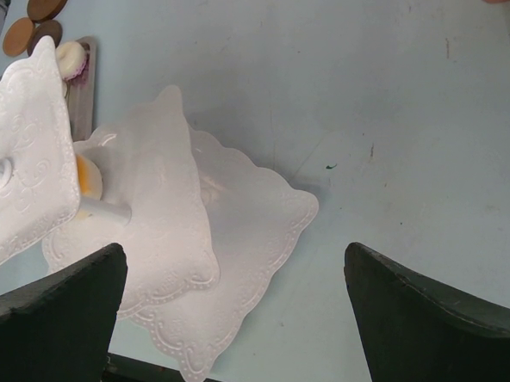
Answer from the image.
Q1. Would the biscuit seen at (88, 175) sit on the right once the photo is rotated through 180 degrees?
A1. yes

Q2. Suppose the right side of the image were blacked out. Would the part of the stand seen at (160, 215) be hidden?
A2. no

